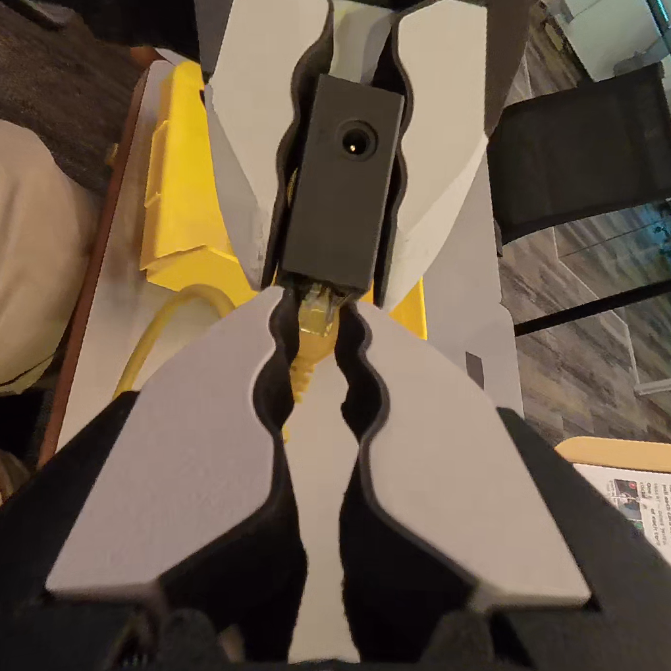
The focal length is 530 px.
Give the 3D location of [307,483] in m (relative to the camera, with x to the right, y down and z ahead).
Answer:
(-0.030, 0.151, 0.531)

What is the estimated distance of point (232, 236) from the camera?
5.43 inches

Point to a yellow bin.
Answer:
[182, 190]

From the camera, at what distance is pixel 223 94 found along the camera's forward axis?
0.454 feet

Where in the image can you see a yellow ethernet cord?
(318, 324)

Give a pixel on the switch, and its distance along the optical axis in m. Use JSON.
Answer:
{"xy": [340, 190], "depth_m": 0.132}

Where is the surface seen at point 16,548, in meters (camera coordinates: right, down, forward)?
(-0.041, 0.027, 0.066)

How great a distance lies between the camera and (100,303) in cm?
42.3

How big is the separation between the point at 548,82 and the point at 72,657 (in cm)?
539.6

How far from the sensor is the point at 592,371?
3498 millimetres

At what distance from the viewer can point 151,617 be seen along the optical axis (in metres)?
0.060

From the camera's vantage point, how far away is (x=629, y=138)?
1.355 meters

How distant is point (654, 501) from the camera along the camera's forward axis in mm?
565

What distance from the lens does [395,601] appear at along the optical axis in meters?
0.072

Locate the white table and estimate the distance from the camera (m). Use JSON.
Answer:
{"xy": [100, 368], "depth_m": 0.409}
